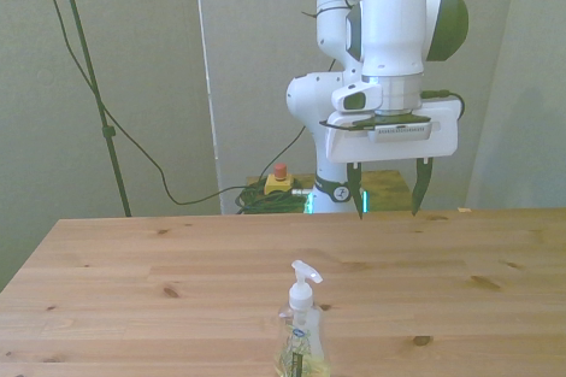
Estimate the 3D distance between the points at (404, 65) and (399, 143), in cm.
11.4
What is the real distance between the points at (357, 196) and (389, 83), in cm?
18.0
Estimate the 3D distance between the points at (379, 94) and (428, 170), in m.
0.151
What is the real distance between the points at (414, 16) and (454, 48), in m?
0.136
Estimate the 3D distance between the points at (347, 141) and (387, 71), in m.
0.112
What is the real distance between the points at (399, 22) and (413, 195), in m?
0.262
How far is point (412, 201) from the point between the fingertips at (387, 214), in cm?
4.5
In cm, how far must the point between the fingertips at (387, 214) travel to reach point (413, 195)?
5.1
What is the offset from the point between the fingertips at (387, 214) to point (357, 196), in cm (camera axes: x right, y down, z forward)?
-5.4, -2.7, -2.4
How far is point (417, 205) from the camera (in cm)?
75.6
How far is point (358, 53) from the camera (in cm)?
69.2
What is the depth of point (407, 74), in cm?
63.8
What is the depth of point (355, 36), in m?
0.680
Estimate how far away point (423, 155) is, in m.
0.713
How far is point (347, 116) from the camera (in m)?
0.681
